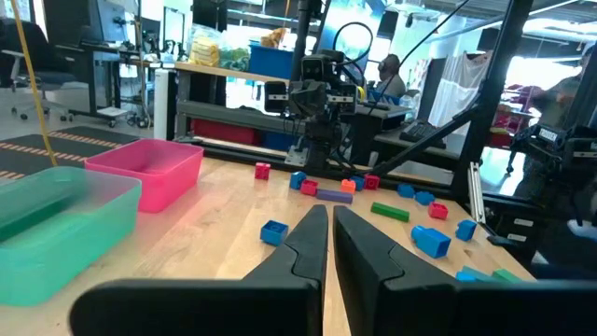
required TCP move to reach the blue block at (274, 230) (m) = left 0.050, then down 0.177, then forward 0.291
